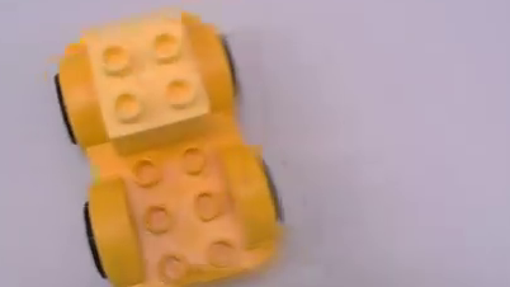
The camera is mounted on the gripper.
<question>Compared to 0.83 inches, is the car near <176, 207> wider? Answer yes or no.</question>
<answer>yes</answer>
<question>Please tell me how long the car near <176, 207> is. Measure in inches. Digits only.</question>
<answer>3.5</answer>
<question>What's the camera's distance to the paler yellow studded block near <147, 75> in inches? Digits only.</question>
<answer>6.0</answer>
